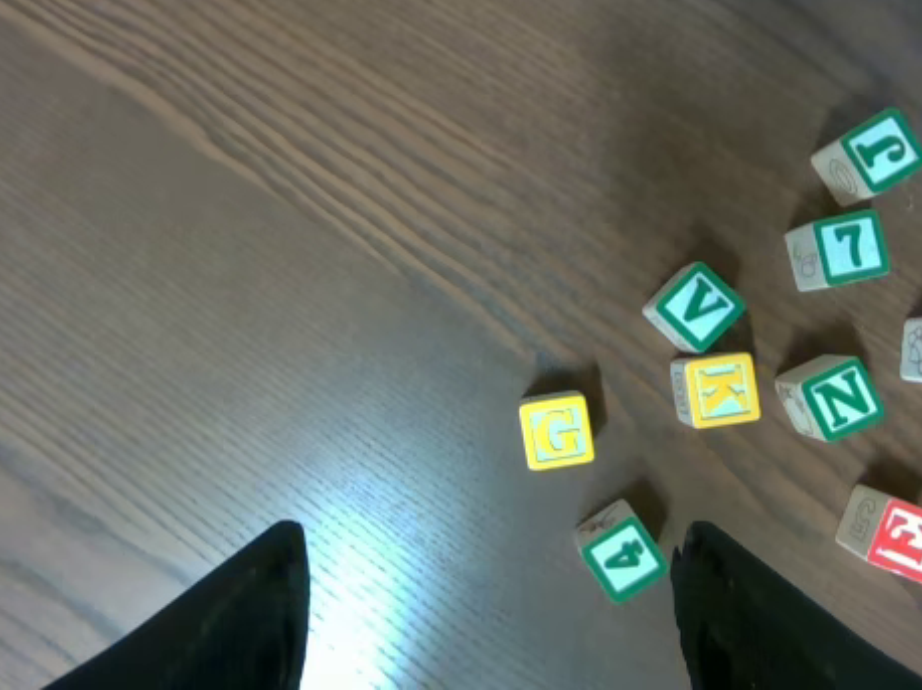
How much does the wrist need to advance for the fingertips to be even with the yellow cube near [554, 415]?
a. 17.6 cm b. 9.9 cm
a.
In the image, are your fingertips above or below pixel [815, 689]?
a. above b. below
a.
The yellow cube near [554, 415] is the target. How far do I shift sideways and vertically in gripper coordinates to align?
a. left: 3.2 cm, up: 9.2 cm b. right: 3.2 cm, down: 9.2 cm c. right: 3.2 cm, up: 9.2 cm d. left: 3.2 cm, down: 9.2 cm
b.
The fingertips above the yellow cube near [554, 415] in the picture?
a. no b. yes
a.
